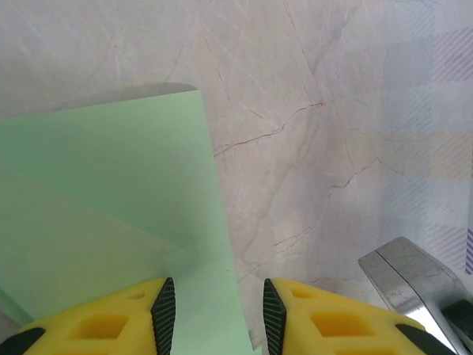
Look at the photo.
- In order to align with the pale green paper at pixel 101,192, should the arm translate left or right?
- Left
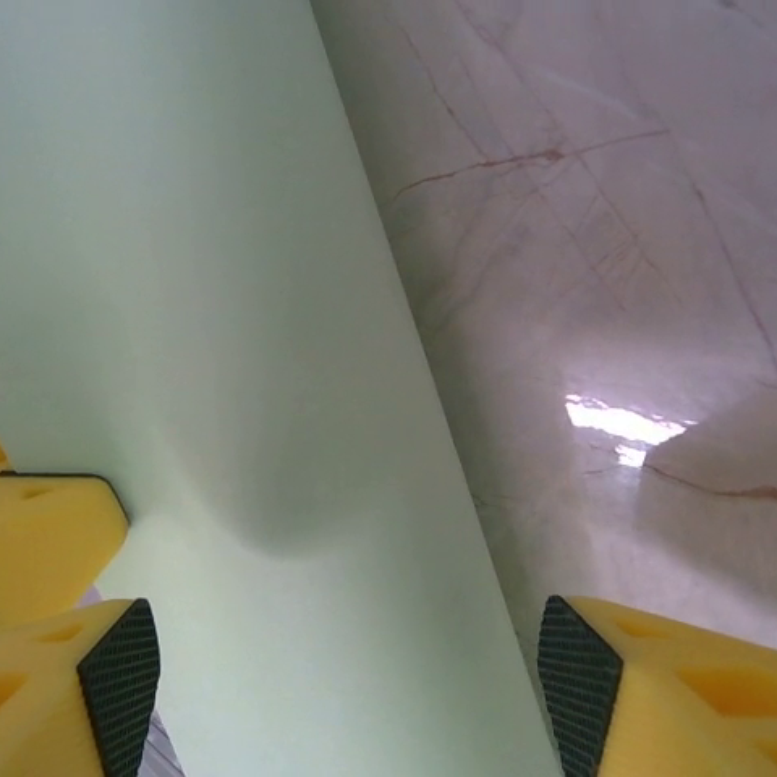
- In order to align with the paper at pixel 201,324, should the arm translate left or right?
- Left
